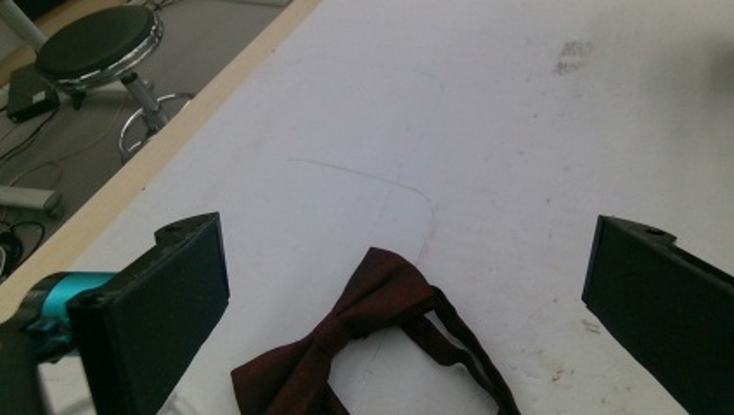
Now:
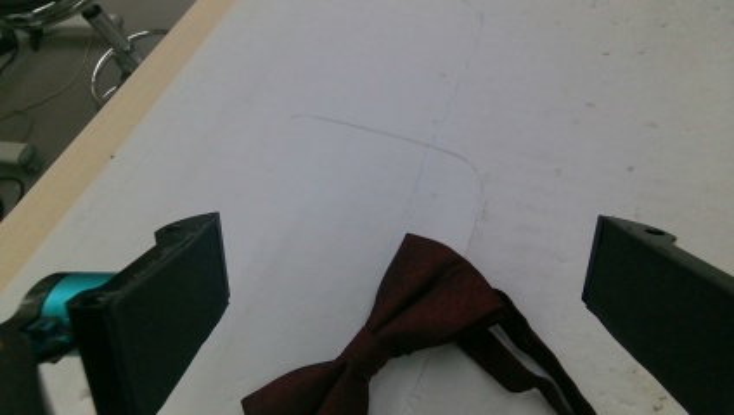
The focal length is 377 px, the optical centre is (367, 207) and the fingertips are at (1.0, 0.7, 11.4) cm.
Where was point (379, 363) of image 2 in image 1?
[341, 342]
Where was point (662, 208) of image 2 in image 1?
[569, 230]
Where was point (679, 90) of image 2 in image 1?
[588, 143]
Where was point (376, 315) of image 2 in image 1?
[340, 303]
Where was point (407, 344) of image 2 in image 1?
[363, 328]
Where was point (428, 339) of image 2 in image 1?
[377, 321]
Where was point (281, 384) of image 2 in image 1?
[262, 358]
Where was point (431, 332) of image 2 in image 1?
[380, 315]
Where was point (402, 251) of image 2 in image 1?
[365, 260]
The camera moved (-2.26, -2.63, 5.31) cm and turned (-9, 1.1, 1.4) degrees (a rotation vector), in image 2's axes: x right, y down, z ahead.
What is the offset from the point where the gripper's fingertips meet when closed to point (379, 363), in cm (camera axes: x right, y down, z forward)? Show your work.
Match in image 1: (341, 342)
Lens distortion: small
Without the rotation = (341, 342) rotated by (9, -1.1, -1.4) degrees = (337, 279)
Disparity in y = 279 - 363 = -84 px
Pixels from centre = 279 - 207 = 72 px
Depth = (focal length × move down - pixels from centre × move ahead) / disparity = (377 × (-2.63) - 72 × 5.31) / (-84) = (-991.51 - 382.32) / (-84) = -1373.83 / (-84) = 16.4 cm
Right of the camera = (x - centre x) × depth / focal length = (379 - 367) × 16.4 / 377 = 0.5 cm
Down from the camera = (y - centre y) × depth / focal length = (363 - 207) × 16.4 / 377 = 6.8 cm
Offset = (right, down, depth) - fingertips = (0.5, 6.8, 16.4) - (1.0, 0.7, 11.4) = (-0.5, 6.1, 5.0) cm
Between the fingers? no
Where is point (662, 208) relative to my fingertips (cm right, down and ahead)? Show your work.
Match in image 1: (569, 230)
Lens distortion: small
Without the rotation = (569, 230) rotated by (9, -1.1, -1.4) degrees = (560, 166)
Disparity in x = 560 - 662 = -102 px
Pixels from centre = 560 - 367 = 193 px
Depth = (focal length × move right - pixels from centre × move ahead) / disparity = (377 × (-2.26) - 193 × 5.31) / (-102) = (-852.02 - 1024.83) / (-102) = -1876.85 / (-102) = 18.4 cm
Right of the camera ≈ 14.6 cm
Down from the camera ≈ 0.0 cm
Offset = (right, down, depth) - fingertips = (14.6, 0.0, 18.4) - (1.0, 0.7, 11.4) = (13.6, -0.7, 7.0) cm
Between the fingers? no
